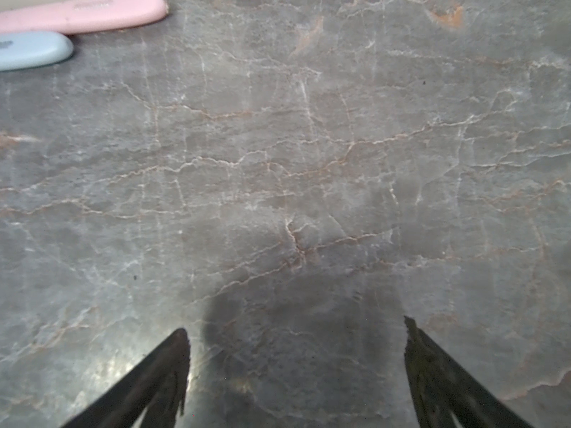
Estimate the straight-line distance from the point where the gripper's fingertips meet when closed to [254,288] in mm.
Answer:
30

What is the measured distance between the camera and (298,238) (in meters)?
0.11

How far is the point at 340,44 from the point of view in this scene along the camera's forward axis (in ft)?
0.41

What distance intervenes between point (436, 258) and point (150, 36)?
0.581 feet

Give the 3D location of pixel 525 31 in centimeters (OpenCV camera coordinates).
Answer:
(13.1, -9.3, 12.3)

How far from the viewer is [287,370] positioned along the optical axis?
0.11m

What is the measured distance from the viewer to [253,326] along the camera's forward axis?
11.0cm

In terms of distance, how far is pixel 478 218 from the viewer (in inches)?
4.44

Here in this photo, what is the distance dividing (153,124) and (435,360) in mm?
148

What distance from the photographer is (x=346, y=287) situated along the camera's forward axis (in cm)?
11.1

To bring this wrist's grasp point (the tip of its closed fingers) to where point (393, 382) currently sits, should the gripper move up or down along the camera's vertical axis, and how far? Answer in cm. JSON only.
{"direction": "down", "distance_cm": 2.1}

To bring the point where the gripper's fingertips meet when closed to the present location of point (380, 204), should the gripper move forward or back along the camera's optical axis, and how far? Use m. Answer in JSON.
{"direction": "forward", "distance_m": 0.018}

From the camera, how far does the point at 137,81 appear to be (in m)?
0.12

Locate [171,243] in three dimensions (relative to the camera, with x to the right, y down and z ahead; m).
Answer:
(-0.053, 0.013, 0.114)

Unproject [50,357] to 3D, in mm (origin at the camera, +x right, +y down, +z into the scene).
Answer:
(-102, 58, 110)

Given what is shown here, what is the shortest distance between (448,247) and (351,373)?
0.07 metres

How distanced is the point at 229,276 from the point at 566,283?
16.0 centimetres

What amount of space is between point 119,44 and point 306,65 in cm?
9.7

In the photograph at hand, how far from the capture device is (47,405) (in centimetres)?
10.8

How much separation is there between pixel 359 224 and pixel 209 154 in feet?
0.26

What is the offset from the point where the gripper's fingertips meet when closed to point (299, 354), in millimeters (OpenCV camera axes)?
(2, 10, 12)

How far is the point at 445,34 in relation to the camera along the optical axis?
0.12m
